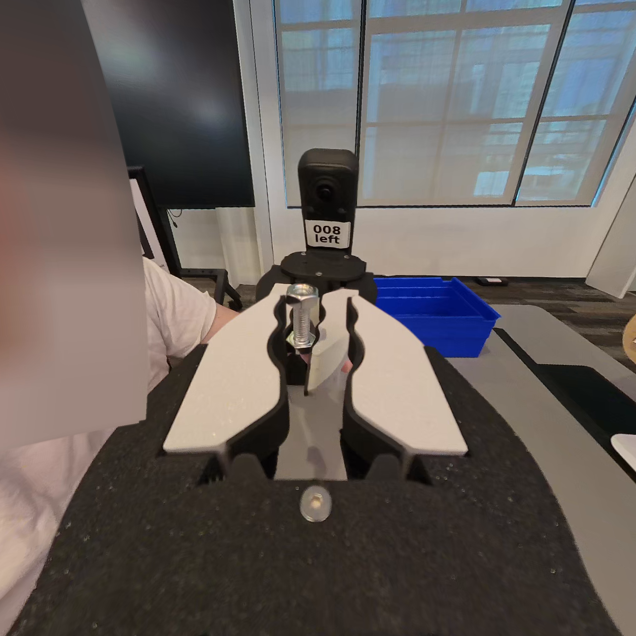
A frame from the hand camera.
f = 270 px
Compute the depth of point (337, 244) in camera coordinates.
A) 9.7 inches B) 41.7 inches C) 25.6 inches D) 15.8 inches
A
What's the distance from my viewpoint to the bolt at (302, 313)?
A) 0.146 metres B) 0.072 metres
A
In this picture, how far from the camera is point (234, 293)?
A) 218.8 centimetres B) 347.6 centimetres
A
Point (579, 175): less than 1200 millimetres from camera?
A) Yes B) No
B
